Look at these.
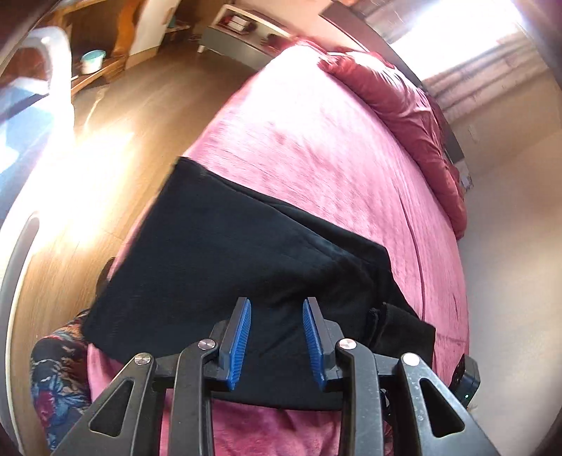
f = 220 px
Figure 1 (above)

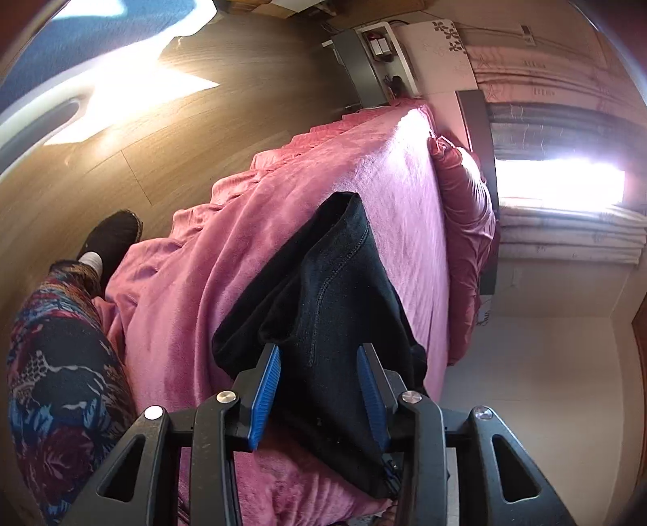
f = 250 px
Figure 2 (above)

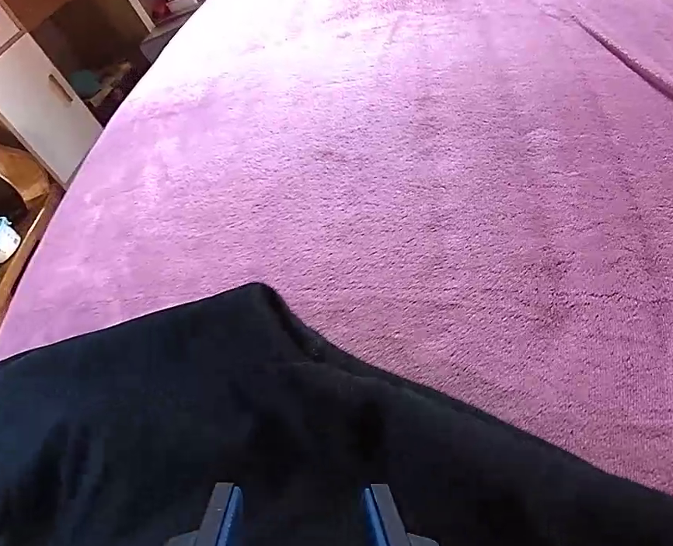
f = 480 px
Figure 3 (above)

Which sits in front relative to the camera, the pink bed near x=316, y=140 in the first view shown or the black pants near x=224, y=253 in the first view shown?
the black pants
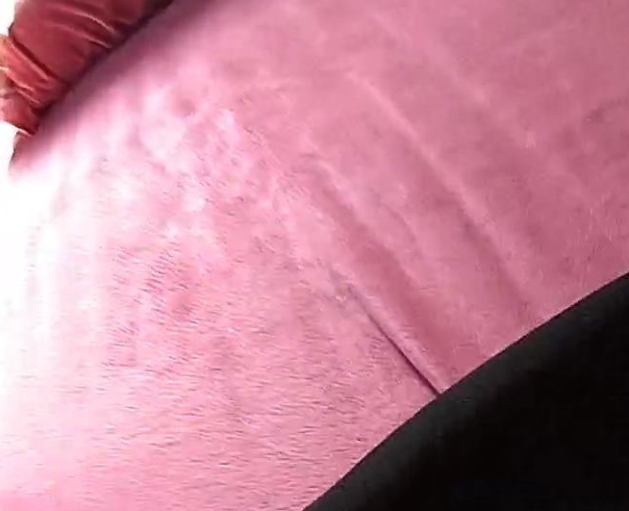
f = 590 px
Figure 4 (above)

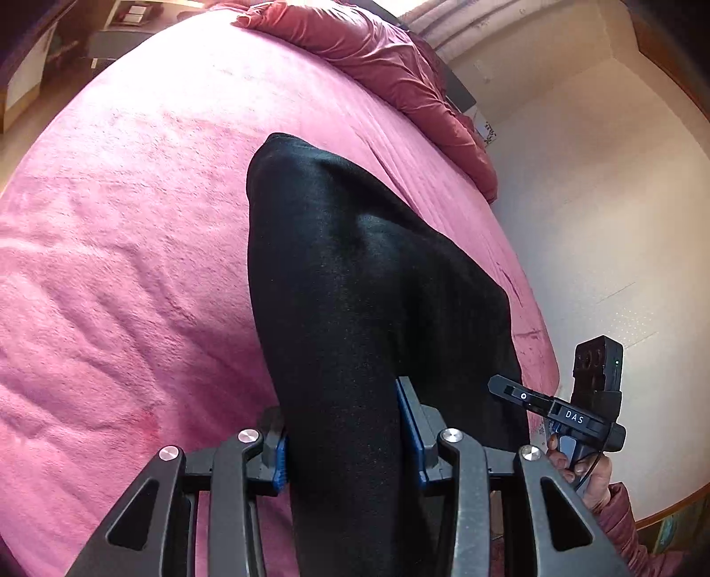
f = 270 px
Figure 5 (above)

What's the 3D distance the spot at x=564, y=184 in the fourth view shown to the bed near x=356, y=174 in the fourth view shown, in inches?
5.1 inches
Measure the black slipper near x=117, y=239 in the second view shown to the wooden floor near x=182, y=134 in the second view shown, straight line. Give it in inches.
13.3 inches
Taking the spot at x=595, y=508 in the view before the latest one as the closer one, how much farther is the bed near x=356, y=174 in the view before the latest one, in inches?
8.0 inches
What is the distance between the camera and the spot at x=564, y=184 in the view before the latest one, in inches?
11.5 inches
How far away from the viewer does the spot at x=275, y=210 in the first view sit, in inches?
9.5 inches
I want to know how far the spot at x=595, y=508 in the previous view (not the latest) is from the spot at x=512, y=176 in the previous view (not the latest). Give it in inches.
7.4 inches
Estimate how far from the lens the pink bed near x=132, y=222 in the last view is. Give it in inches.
4.8 inches
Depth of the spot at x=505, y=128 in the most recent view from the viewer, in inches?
73.7 inches
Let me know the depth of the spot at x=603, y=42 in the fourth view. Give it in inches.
13.3 inches
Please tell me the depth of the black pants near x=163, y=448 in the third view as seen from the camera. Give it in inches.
7.6 inches
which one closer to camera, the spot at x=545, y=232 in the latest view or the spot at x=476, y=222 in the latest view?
the spot at x=476, y=222 in the latest view
